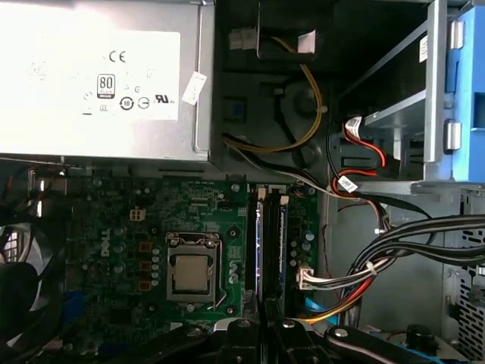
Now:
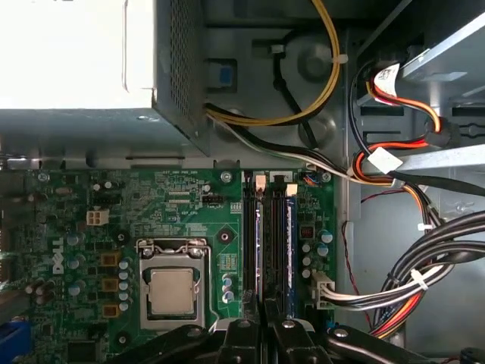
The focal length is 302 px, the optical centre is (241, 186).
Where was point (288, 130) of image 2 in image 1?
[284, 154]
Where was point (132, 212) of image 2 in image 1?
[163, 212]
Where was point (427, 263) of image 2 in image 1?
[379, 256]
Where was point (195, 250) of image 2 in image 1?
[210, 242]
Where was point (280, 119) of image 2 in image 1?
[279, 147]
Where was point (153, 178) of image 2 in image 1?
[180, 186]
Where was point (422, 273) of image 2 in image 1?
[374, 263]
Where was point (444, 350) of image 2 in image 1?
[399, 328]
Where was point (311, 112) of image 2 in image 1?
[301, 144]
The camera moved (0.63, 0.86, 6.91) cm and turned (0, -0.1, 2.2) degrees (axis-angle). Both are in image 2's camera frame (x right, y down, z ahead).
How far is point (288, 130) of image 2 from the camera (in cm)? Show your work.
Match in image 1: (284, 154)
Lens distortion: small
Corrected for the turn = (284, 154) rotated by (0, 0.1, -2.2) degrees = (283, 152)
Parallax in y = 152 - 130 = 22 px
Pixels from centre = 152 - 186 = -34 px
Depth = (focal length * move down - pixels from centre * move ahead) / parallax = (302 * 0.86 - (-34) * 6.91) / 22 = (259.72 - (-234.94)) / 22 = 494.66 / 22 = 22.5 cm
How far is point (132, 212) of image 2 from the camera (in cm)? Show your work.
Match in image 1: (163, 212)
Lens distortion: small
Corrected for the turn = (163, 212) rotated by (0, 0.1, -2.2) degrees = (165, 215)
Parallax in x = 165 - 132 = 33 px
Pixels from centre = 165 - 241 = -76 px
Depth = (focal length * move right - pixels from centre * move ahead) / parallax = (302 * 0.63 - (-76) * 6.91) / 33 = (190.26 - (-525.16)) / 33 = 715.42 / 33 = 21.7 cm
